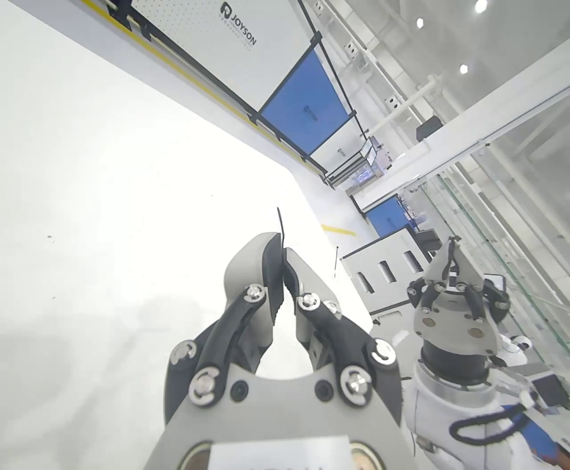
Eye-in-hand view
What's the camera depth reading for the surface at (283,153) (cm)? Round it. 281 centimeters
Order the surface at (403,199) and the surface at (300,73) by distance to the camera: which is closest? the surface at (300,73)
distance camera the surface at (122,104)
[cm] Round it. 28 centimeters
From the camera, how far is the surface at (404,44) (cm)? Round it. 374 centimeters
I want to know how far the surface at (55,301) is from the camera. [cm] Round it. 14 centimeters
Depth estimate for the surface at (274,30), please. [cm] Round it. 172 centimeters
